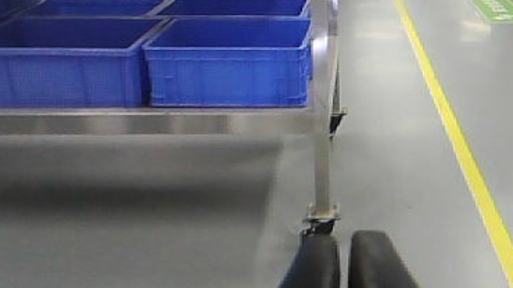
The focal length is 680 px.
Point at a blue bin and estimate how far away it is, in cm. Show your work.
Pixel: (244, 63)
Endpoints: (147, 62), (309, 62)
Span in pixels = 309 - 147 = 162 px
Real span ≈ 40.1 cm
Distance = focal length × real span / span in pixels = 680 × 40.1 / 162 = 168.3 cm
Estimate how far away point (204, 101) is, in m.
1.717
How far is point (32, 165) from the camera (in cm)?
226.0
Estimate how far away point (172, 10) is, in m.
2.066
